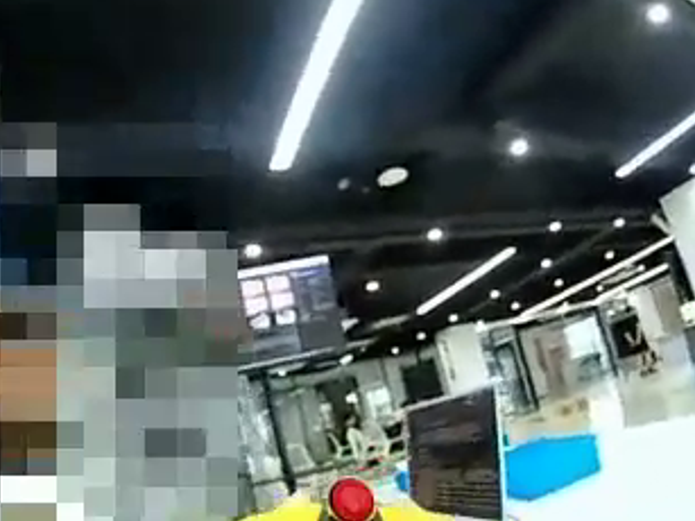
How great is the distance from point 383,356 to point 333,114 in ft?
10.301

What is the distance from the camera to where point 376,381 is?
5.151 meters

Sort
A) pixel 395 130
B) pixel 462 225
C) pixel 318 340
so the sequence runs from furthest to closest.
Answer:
pixel 462 225
pixel 395 130
pixel 318 340

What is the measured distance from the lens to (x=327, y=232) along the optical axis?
4.128 metres

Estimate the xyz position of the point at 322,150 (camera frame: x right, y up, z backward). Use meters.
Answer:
(-0.172, 0.747, -3.196)

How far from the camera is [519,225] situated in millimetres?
4648

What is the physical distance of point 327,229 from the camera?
4.124 metres

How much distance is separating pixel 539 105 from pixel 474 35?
0.964 m

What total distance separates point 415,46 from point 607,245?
439.6cm

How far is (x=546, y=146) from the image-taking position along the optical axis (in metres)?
3.620

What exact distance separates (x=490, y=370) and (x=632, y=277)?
2336mm

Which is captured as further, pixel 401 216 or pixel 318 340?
pixel 401 216

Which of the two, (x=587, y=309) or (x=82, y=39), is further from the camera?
(x=587, y=309)

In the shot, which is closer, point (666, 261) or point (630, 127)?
point (630, 127)

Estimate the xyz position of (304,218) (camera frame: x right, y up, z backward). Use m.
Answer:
(-0.356, 0.345, -3.932)

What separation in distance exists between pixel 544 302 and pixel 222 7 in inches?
192.49

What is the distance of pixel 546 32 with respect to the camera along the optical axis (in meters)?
2.471

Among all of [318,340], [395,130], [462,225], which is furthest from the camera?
[462,225]

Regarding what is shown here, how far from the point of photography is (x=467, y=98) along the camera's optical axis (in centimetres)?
296.0

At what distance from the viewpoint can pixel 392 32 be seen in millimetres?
2369

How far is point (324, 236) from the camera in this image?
4.124m

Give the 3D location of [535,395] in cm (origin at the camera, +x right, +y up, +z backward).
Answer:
(212.1, -151.7, -496.2)

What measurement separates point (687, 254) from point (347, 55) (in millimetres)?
4800
